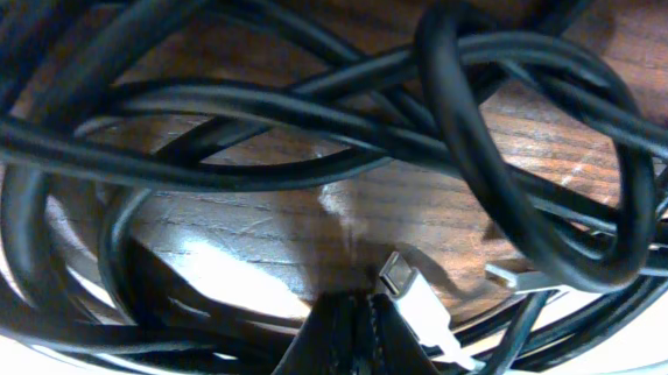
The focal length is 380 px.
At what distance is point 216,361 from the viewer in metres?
0.100

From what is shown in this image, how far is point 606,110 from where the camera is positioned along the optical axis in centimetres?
6.7

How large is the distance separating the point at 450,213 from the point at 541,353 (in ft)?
0.196

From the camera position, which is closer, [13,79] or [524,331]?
[13,79]

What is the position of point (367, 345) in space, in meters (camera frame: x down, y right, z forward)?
(0.036, 0.008, 0.087)

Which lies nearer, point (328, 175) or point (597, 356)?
point (328, 175)

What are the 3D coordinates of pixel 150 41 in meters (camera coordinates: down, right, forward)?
(-0.021, -0.026, 0.055)

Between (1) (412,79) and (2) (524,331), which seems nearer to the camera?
(1) (412,79)

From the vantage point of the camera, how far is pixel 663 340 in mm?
128

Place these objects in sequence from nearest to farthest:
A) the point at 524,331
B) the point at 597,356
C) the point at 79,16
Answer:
1. the point at 79,16
2. the point at 524,331
3. the point at 597,356

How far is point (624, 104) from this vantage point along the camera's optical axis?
6.9 centimetres

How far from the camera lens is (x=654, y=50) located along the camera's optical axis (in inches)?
2.75

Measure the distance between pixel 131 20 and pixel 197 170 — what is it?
0.079ft

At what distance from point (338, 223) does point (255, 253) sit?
0.063 ft

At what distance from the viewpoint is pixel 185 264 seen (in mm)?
84

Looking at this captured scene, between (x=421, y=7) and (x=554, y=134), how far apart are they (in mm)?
43

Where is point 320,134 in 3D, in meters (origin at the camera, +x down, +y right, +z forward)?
(-0.009, -0.002, 0.063)

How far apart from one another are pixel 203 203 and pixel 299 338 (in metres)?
0.032

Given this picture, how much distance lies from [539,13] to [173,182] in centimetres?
6.8

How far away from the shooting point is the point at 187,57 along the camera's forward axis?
0.063m

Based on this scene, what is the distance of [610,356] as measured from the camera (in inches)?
5.00

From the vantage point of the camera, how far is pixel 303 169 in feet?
0.229

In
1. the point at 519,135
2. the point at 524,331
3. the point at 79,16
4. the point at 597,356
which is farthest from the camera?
the point at 597,356
